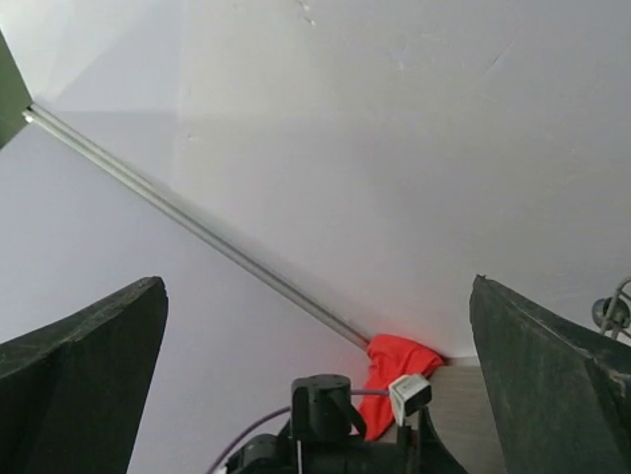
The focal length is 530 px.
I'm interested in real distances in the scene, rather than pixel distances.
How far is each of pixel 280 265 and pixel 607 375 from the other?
0.993m

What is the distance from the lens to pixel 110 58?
70.9 cm

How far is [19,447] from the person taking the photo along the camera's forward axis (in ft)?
0.260

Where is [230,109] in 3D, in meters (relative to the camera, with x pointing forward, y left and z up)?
(0.632, 0.102, 0.154)

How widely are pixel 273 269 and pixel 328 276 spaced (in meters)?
0.196

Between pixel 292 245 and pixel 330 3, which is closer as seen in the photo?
pixel 330 3

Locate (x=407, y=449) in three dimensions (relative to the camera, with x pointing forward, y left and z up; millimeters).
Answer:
(550, -96, -221)

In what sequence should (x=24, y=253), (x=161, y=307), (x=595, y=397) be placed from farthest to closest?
(x=24, y=253), (x=161, y=307), (x=595, y=397)

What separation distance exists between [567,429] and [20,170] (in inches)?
45.76

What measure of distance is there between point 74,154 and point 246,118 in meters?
0.619

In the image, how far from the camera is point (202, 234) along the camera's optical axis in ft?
3.643

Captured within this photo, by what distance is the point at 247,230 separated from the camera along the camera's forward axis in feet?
3.244

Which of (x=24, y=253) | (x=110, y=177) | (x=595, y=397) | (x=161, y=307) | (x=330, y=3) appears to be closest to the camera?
(x=595, y=397)

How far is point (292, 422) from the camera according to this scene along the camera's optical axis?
592 mm

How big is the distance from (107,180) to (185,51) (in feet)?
1.936

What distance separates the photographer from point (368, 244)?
0.729 metres

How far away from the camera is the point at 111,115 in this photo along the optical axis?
0.890 metres

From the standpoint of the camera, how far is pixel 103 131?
38.72 inches

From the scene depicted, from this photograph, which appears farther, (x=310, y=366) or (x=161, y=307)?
(x=310, y=366)

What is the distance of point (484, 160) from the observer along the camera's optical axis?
44.5 centimetres

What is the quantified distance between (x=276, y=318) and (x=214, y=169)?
414 mm

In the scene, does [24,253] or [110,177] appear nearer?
[24,253]

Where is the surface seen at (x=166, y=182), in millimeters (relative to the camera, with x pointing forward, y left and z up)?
(1024, 290, 106)
